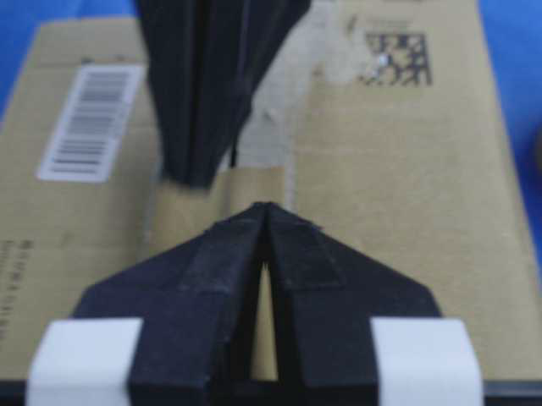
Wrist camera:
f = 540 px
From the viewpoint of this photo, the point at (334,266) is 8.6 cm away.
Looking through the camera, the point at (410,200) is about 18.4 cm away.
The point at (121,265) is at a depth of 18.3 cm.
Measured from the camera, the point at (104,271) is 18.3 cm away.
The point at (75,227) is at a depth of 19.3 cm.
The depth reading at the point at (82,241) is 19.0 cm.
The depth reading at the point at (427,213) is 18.1 cm.
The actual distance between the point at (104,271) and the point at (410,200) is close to 10.7 cm.
